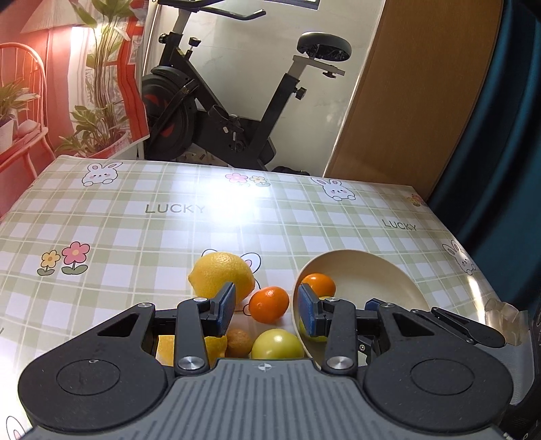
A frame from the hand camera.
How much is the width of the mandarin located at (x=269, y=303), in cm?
Around 3.7 cm, I'd say.
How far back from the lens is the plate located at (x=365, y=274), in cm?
I'd estimate 32.4 cm.
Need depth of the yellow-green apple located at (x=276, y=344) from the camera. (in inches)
7.7 in from the camera.
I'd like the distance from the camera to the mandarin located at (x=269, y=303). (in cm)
24.1 cm, roughly.
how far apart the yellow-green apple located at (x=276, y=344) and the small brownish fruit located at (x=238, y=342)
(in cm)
About 3.6 cm.
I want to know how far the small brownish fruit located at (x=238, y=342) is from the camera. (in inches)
It's about 8.3 in away.
